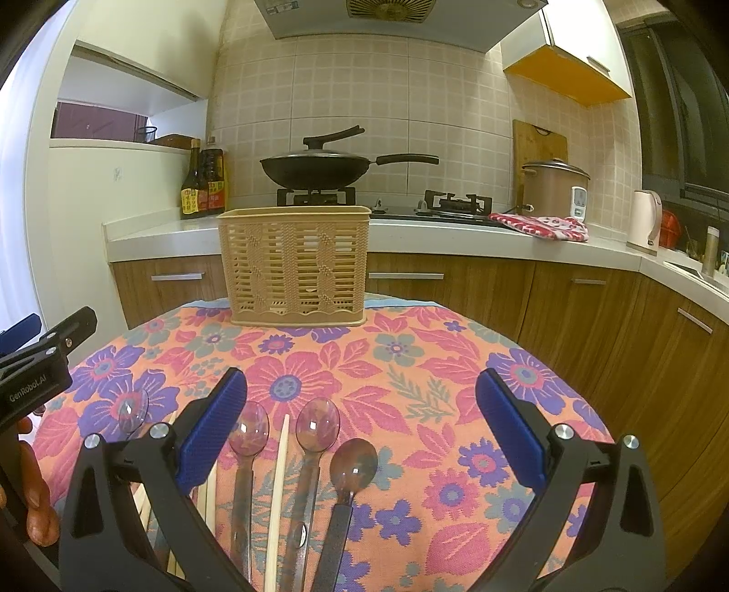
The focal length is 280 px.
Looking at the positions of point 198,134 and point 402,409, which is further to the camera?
point 198,134

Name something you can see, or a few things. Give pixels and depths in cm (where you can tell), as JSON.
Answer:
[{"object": "lidded black wok", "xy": [326, 170], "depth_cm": 64.4}, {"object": "floral tablecloth", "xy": [409, 364], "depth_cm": 29.1}, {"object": "spoon handles", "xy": [295, 524], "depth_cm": 12.6}, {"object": "red patterned cloth", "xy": [542, 225]}, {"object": "pale kettle", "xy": [647, 218]}, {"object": "gas stove", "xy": [400, 211]}]

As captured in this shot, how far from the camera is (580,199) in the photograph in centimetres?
68.9

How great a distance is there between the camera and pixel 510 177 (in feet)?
3.276

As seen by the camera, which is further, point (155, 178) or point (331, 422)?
point (155, 178)

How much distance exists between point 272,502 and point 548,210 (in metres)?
1.028

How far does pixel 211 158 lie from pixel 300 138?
1.121 ft

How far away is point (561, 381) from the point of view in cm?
25.0

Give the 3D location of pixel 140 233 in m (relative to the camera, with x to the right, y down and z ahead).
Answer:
(-0.540, -0.152, 0.507)

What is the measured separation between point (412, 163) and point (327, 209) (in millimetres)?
780

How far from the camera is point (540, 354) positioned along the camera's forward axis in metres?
0.629

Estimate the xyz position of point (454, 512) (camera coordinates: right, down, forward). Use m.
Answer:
(0.059, 0.140, 0.134)

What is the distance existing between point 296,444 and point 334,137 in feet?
2.459

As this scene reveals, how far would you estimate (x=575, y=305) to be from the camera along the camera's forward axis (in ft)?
1.888

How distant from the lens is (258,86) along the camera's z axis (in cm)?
82.9

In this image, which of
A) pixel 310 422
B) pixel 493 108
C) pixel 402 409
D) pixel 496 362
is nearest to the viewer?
pixel 310 422

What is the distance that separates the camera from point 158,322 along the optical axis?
1.096 feet

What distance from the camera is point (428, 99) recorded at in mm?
884
